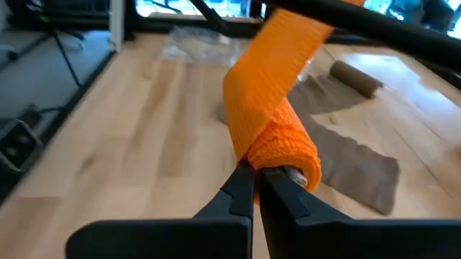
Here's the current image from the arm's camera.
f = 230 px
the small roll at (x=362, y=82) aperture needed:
34 mm
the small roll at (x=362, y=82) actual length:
96 mm
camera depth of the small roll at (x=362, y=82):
427 mm
